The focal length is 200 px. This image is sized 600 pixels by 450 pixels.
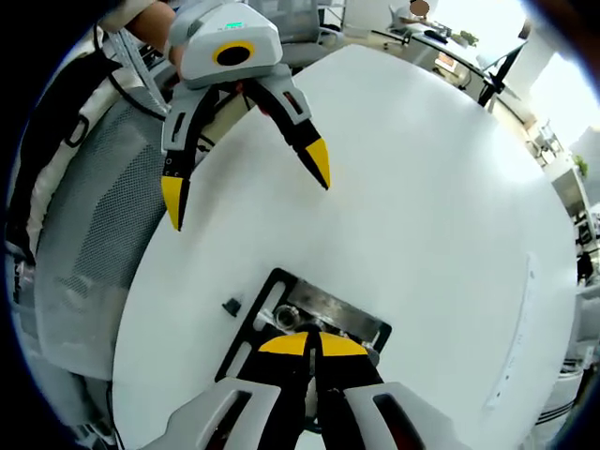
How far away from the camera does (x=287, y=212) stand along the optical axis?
0.220 meters

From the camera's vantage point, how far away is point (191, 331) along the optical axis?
0.597 ft

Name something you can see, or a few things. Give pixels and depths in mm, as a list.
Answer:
- vial (286, 320): 142 mm

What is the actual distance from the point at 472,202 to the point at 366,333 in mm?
262

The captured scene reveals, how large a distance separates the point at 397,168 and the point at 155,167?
0.347 metres

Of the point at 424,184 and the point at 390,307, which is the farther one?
the point at 424,184

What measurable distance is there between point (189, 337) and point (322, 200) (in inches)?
8.80

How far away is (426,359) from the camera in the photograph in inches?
6.77

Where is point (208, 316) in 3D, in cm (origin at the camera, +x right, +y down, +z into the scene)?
(-11.0, 8.6, 18.8)

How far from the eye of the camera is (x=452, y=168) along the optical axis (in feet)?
0.798

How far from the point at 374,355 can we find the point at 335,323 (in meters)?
0.041

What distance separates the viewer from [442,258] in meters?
0.205

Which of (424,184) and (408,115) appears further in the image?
(408,115)

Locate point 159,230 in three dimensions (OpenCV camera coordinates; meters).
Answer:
(-0.200, -0.011, 0.214)

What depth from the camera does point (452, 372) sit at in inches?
6.40

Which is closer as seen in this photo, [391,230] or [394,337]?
[394,337]

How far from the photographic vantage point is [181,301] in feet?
0.627

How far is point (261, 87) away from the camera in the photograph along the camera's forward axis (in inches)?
5.38
